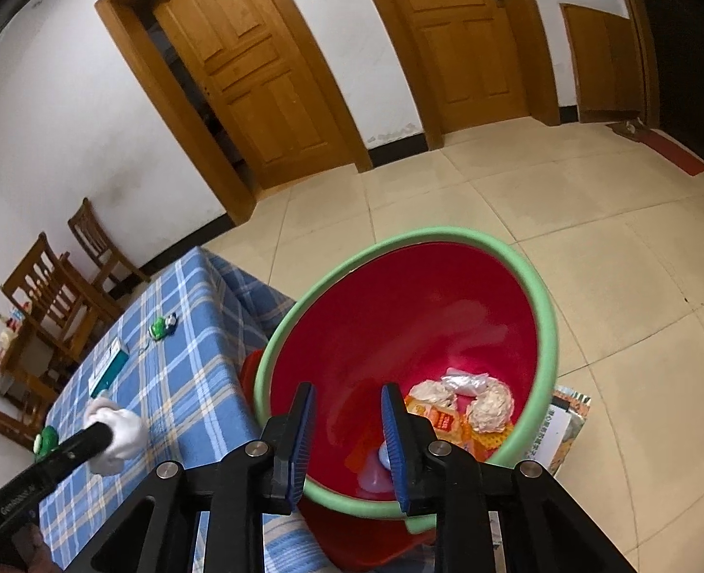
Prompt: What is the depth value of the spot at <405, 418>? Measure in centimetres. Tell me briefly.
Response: 8.9 cm from the camera.

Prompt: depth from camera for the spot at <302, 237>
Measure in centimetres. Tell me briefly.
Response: It's about 147.3 cm away.

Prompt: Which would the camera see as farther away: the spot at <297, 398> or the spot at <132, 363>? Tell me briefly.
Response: The spot at <132, 363> is more distant.

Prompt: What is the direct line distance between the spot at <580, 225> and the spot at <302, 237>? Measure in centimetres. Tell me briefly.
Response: Roughly 124.7 cm.

